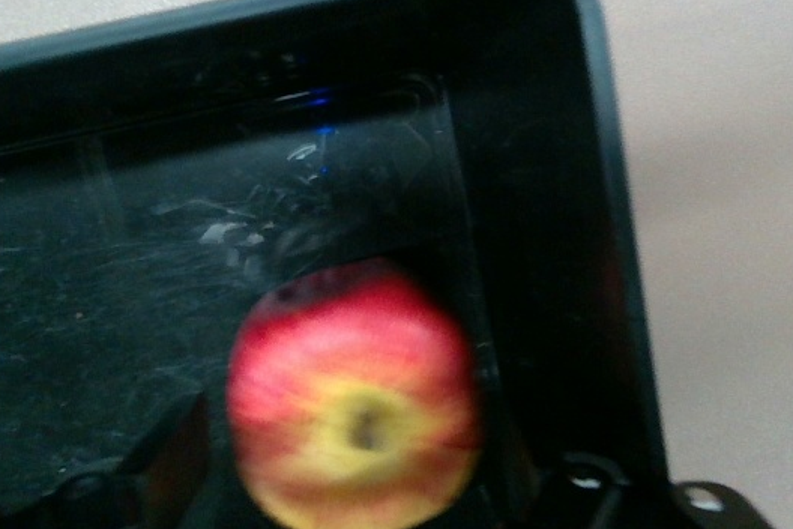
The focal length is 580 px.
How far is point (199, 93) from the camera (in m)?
0.150
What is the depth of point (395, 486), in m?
0.132
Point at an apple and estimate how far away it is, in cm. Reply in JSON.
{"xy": [353, 400], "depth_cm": 12.8}
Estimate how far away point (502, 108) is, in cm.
14.3
